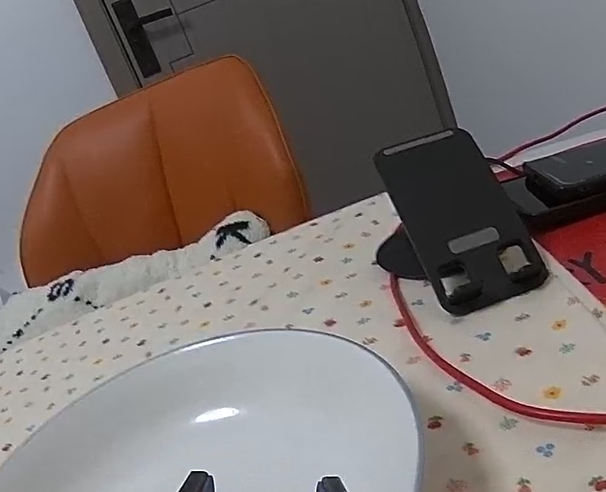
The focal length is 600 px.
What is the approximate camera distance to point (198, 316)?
423 mm

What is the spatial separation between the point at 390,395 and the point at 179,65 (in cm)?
153.2

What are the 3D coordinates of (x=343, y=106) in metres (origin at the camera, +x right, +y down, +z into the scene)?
(0.118, -0.406, 1.708)

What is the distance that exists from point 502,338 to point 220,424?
0.463 feet

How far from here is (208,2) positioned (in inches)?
60.94

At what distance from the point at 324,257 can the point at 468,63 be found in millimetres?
1241

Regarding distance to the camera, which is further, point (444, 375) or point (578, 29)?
point (578, 29)

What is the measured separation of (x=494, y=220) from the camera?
0.329 m

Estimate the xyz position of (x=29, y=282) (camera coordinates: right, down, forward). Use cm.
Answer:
(-40.7, 4.5, 83.3)

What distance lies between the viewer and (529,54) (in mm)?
1167

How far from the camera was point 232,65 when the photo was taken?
74.9cm

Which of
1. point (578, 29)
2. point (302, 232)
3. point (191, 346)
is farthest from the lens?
point (578, 29)

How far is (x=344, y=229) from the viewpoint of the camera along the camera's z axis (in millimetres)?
466

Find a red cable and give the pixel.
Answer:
[566,416]

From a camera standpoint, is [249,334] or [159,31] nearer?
[249,334]

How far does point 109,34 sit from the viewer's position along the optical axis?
1.523m

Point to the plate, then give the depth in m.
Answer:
(245, 393), 0.272 m

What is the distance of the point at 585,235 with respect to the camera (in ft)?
1.125

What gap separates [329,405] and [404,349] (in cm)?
7.2
